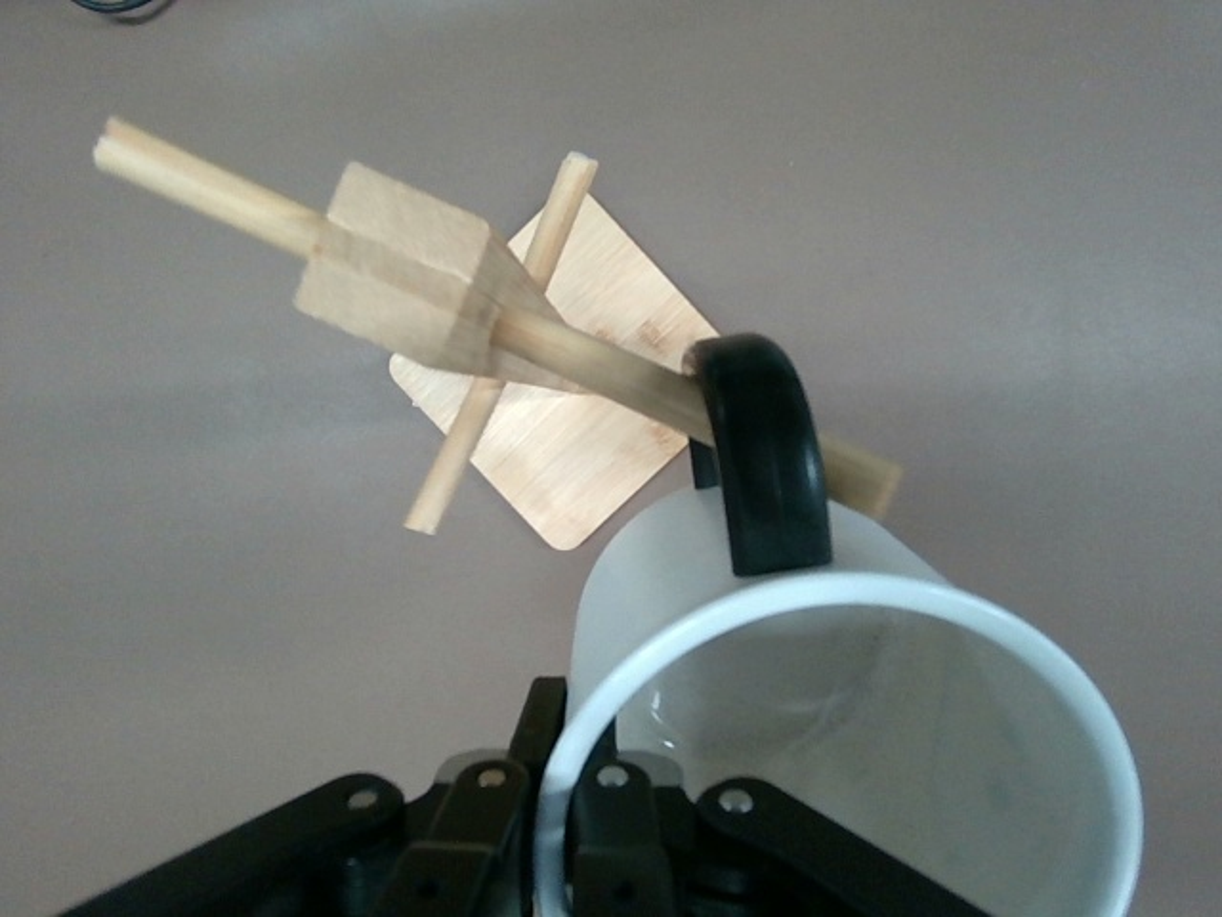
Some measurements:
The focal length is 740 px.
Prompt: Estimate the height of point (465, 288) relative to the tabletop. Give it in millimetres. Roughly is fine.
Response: Point (465, 288) is 337 mm above the tabletop.

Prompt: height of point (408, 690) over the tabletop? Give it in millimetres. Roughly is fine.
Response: Measured up from the tabletop, point (408, 690) is at 0 mm.

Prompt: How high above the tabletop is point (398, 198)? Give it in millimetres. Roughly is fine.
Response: Point (398, 198) is 338 mm above the tabletop.

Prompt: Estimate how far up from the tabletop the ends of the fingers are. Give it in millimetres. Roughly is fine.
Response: The fingertips are 297 mm off the tabletop.

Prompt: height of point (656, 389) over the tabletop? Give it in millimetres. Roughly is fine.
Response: Point (656, 389) is 318 mm above the tabletop.

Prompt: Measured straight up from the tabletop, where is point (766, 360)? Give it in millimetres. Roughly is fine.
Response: Measured up from the tabletop, point (766, 360) is at 337 mm.

